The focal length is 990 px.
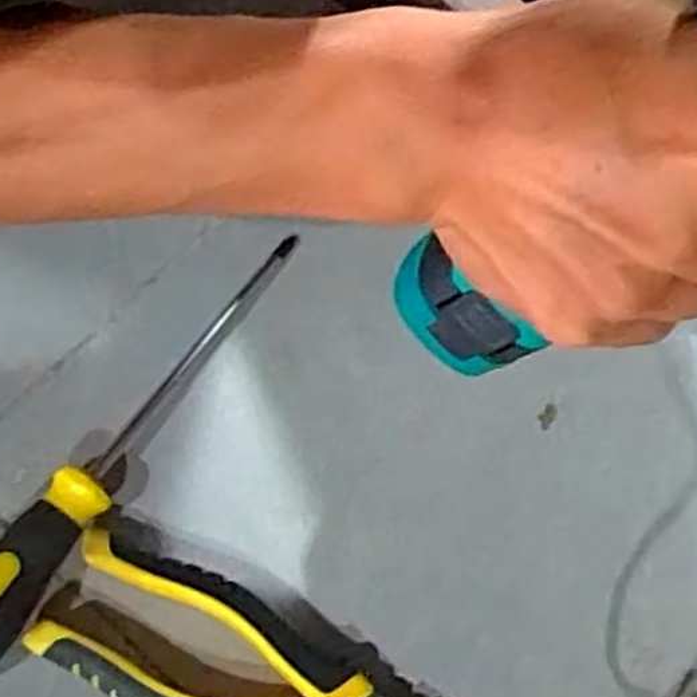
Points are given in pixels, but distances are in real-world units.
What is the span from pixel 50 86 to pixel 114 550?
7.77 inches

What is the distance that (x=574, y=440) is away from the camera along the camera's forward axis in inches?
17.65

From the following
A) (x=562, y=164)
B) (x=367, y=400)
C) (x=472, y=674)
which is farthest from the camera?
(x=367, y=400)

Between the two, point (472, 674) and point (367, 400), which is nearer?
point (472, 674)

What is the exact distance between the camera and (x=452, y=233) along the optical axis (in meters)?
0.278

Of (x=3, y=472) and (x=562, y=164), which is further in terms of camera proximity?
(x=3, y=472)

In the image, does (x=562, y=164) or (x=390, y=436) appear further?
(x=390, y=436)

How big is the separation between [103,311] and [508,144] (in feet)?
0.807

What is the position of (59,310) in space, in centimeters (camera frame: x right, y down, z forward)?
(-13.0, -1.7, 44.2)

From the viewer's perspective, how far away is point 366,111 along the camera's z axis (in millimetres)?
259

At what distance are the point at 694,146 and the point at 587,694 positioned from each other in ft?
0.822

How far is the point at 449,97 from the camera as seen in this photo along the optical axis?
0.258m

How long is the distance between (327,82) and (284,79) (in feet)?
0.036

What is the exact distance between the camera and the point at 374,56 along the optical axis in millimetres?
257

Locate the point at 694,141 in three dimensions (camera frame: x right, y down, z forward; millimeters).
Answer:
(79, -47, 234)

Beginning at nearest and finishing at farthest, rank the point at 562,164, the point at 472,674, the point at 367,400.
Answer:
the point at 562,164, the point at 472,674, the point at 367,400

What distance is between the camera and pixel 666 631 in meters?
0.414

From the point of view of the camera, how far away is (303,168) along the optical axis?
10.42 inches

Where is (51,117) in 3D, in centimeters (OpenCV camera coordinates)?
(-7.5, -5.9, 25.2)

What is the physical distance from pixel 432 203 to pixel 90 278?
22.7 centimetres

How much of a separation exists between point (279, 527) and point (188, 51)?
0.218 m

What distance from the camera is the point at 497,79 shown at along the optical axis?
0.830 ft

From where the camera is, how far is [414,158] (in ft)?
0.866
